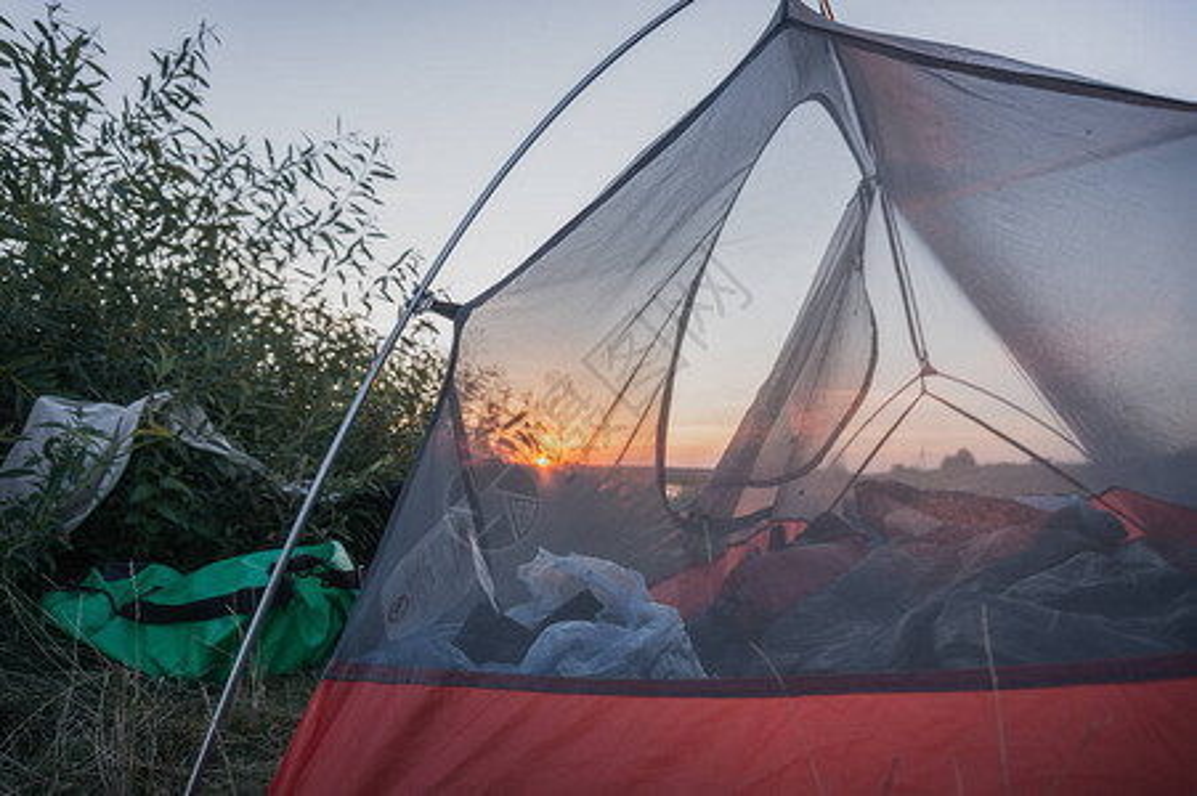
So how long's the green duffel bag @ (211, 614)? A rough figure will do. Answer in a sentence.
It comes to about 69 cm.

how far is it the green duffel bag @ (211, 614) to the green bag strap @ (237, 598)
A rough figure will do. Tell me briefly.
Roughly 7 cm in a straight line.

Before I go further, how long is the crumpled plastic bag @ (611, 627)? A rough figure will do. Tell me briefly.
Approximately 37 cm.

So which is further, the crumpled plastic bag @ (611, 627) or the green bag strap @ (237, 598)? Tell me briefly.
The green bag strap.

